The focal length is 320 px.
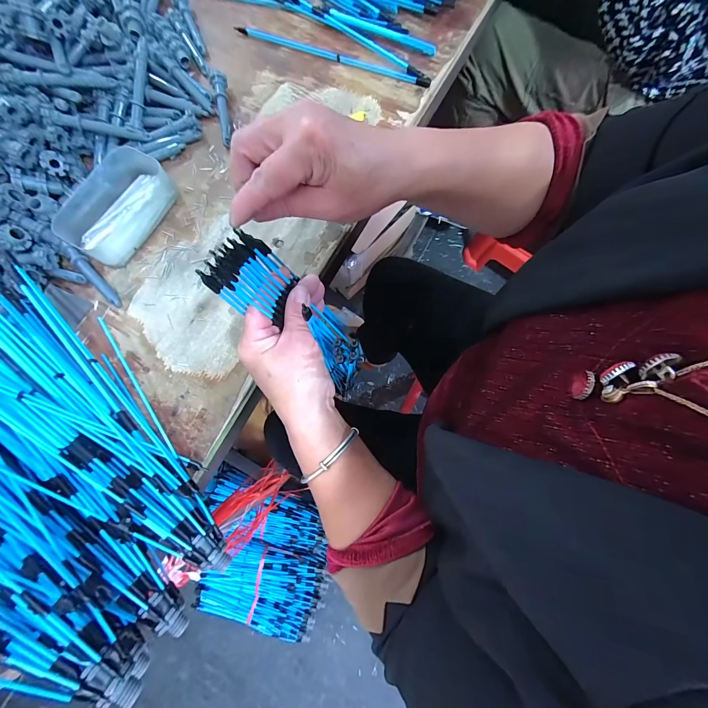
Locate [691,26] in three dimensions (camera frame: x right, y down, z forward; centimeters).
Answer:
(40.4, -39.2, 38.5)

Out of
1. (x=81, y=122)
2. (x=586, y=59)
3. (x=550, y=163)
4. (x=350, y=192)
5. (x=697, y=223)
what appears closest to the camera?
(x=697, y=223)

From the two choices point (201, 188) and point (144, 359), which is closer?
point (144, 359)

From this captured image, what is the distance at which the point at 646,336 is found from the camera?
0.467ft

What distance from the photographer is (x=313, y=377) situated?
0.25m

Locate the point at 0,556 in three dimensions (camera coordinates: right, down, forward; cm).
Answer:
(-23.7, 13.6, 21.6)

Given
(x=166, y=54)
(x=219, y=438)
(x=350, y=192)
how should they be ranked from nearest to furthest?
(x=350, y=192)
(x=219, y=438)
(x=166, y=54)

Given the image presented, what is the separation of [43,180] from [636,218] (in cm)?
51.7

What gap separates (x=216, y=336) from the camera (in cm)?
32.8

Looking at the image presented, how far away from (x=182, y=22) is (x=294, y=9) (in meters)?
0.15

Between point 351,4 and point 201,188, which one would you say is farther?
point 351,4

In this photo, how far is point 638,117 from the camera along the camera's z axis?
240 mm

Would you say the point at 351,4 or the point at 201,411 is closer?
the point at 201,411

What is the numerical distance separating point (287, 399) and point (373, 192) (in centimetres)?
15.6

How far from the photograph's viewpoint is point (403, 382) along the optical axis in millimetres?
1116

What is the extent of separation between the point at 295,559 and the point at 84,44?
98.5cm

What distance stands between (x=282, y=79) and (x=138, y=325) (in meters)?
0.35

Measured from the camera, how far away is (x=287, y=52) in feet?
1.37

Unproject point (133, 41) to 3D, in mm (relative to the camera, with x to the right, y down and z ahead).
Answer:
(-272, -385, 396)

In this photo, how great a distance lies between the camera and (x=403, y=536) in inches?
9.58

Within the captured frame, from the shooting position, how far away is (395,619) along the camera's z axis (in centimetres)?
22.2

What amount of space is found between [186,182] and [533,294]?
384mm

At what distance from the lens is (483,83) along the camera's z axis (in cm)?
60.3
